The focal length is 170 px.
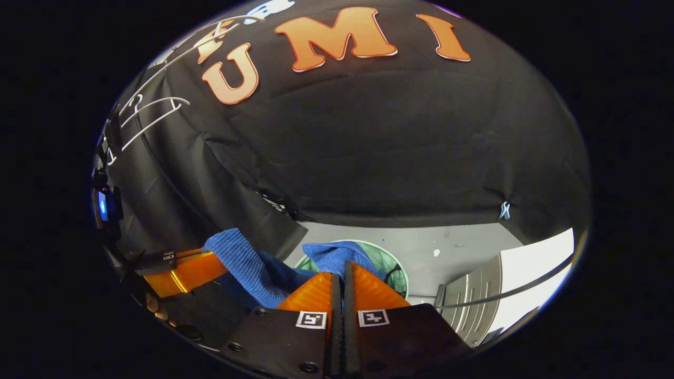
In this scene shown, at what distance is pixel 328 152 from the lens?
75.4cm

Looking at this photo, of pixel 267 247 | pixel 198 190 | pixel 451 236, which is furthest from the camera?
pixel 267 247

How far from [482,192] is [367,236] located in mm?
900

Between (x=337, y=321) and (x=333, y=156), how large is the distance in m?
0.76

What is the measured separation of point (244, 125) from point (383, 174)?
0.74 meters

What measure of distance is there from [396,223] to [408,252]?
10.36 inches

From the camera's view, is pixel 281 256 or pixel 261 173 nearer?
pixel 261 173

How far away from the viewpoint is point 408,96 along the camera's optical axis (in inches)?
19.05

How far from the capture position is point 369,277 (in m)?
0.11

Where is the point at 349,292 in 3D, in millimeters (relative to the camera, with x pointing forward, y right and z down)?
(91, 8, 72)

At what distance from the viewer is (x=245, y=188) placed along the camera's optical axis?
0.94m

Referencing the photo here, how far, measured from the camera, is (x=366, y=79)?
45.9 centimetres

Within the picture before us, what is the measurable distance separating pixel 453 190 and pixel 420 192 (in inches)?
8.31

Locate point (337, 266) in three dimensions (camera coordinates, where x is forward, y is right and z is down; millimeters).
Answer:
(130, -1, 69)

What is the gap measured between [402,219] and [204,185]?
135.3cm

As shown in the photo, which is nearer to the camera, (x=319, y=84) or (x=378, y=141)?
(x=319, y=84)

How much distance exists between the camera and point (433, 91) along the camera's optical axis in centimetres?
43.7

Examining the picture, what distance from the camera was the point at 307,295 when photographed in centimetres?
9.0

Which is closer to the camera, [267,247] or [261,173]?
[261,173]

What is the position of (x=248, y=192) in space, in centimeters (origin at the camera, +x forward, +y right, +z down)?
(96.0, -56.7, -0.9)

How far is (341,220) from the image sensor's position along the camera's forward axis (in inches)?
49.12

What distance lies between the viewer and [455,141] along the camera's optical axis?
23.08 inches

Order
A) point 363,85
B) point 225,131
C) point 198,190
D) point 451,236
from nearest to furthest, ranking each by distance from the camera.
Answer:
point 363,85 < point 225,131 < point 198,190 < point 451,236
